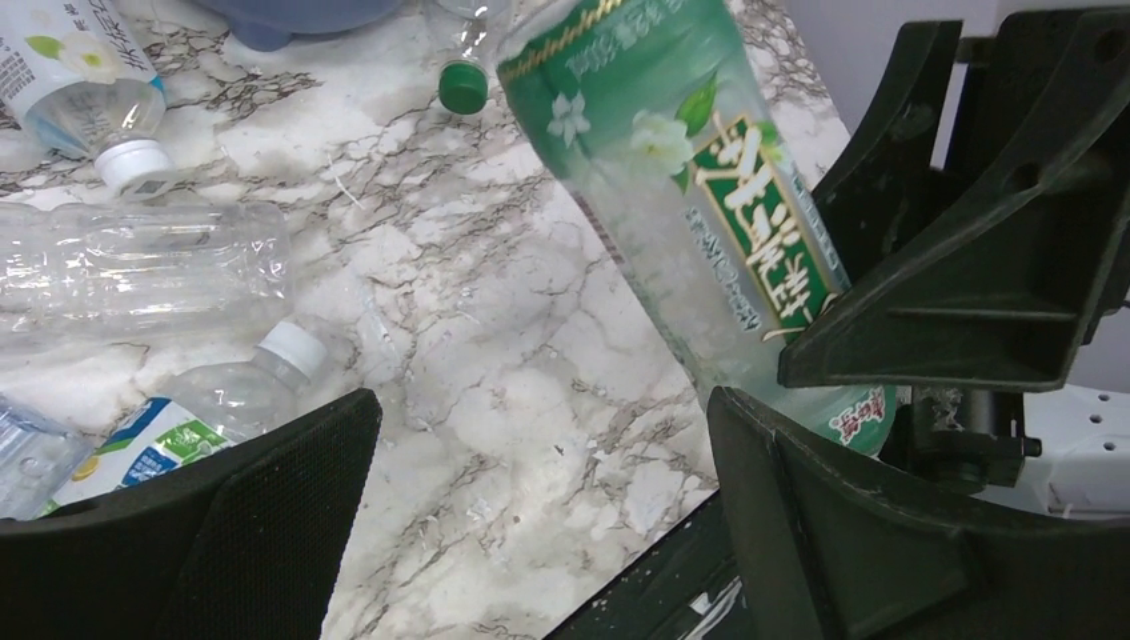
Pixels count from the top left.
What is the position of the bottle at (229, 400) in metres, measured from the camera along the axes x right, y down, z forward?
(-0.151, 0.032, 0.254)
